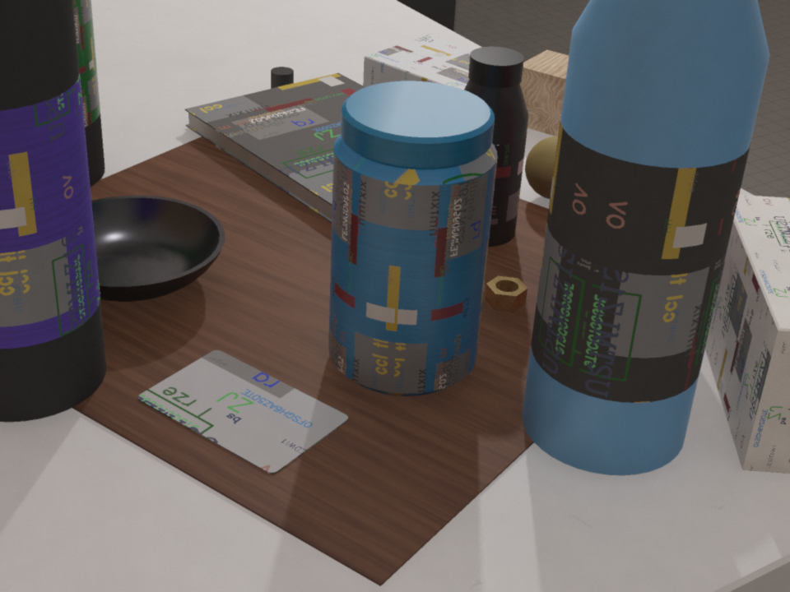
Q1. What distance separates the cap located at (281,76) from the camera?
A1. 88.3 centimetres

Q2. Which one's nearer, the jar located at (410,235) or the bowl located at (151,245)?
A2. The jar

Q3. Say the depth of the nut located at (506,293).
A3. 64.0 centimetres

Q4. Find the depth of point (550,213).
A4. 50.4 centimetres

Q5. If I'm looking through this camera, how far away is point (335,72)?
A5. 93.5 centimetres

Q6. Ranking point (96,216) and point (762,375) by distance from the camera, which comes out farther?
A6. Point (96,216)

